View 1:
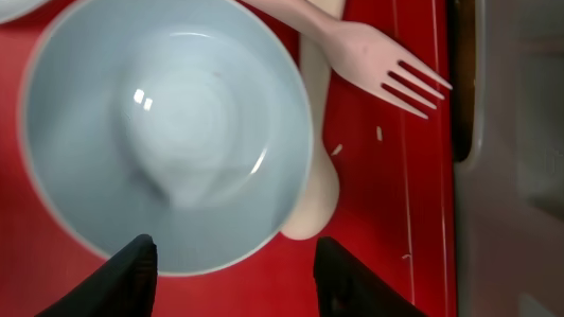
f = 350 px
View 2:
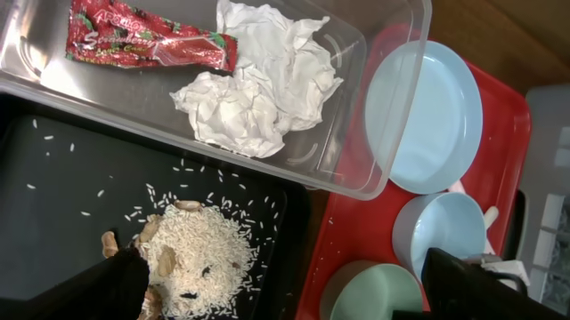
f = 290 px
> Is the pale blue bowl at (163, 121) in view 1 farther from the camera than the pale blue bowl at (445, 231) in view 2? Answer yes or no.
no
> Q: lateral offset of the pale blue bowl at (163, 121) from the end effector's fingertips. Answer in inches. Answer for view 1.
left 1.5 in
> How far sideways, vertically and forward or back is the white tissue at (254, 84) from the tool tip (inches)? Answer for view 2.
left 1.2 in, then up 0.6 in, then forward 8.3 in
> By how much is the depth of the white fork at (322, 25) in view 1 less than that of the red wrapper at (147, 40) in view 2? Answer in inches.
3.5 in
